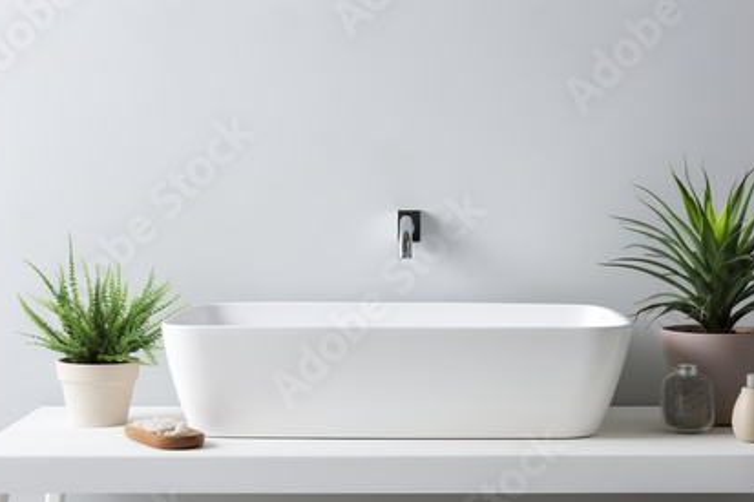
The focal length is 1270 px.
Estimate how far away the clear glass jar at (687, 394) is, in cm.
258.4
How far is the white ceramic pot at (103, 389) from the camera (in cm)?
265.8
